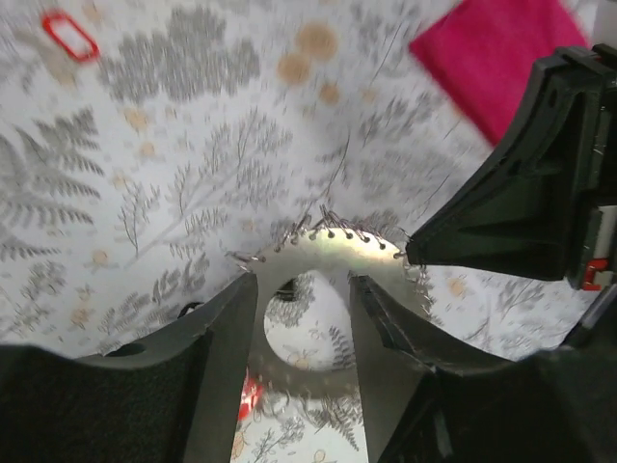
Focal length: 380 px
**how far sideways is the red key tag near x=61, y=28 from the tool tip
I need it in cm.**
19.0 left

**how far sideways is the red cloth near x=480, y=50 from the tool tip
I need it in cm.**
17.4 right

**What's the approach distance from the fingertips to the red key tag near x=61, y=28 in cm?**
22.9

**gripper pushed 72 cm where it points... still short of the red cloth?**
no

